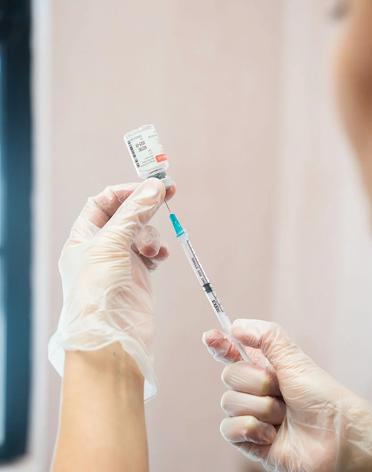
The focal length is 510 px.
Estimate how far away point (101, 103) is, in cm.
46.3
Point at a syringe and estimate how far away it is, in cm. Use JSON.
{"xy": [205, 282], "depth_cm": 35.9}
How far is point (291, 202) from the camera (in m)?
0.477
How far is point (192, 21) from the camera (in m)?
0.466
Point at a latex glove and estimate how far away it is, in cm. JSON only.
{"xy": [112, 276], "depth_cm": 33.8}
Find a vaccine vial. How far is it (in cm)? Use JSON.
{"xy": [148, 154], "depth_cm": 34.0}
